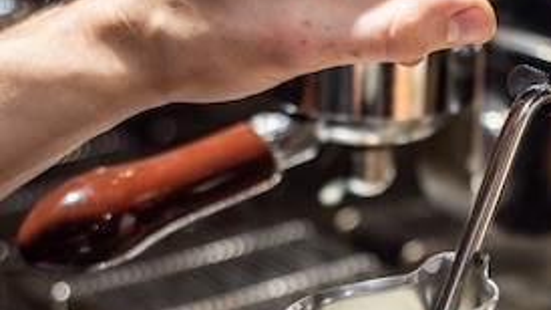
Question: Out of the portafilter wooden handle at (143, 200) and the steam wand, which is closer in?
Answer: The steam wand.

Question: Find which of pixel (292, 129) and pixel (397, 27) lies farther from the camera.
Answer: Pixel (292, 129).

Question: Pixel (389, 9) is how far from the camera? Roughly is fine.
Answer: 0.82 m.

